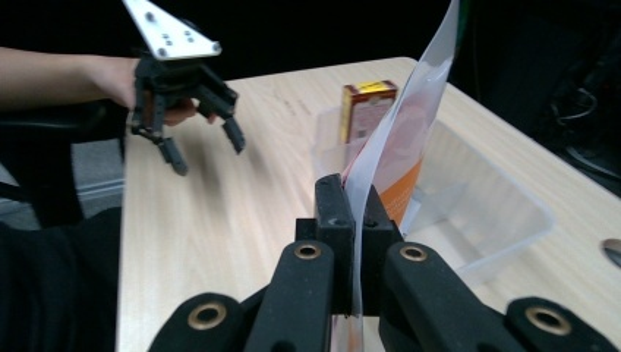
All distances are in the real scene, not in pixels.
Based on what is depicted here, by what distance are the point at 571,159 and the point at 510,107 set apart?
0.46m

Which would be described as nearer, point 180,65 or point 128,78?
point 180,65

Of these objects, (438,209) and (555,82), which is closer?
(438,209)

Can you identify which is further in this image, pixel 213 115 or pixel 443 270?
pixel 213 115

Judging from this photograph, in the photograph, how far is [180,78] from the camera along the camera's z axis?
0.34 metres

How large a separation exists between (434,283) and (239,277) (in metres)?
0.29

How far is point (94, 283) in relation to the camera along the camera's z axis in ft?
1.22

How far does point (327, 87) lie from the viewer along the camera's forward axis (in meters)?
0.62

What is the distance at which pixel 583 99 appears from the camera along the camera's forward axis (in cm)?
136.9

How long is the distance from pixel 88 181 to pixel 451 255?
4.782 ft

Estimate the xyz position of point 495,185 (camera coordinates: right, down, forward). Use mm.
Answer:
(185, 8, 315)

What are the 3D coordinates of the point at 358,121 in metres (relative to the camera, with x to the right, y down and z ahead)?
(0.056, -0.065, 0.369)

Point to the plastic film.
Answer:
[399,147]

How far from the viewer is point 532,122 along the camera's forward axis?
1.28 metres

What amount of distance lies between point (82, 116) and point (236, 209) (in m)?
0.26

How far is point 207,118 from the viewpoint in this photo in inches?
15.53

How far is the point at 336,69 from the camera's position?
674 mm

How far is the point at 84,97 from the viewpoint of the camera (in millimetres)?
421
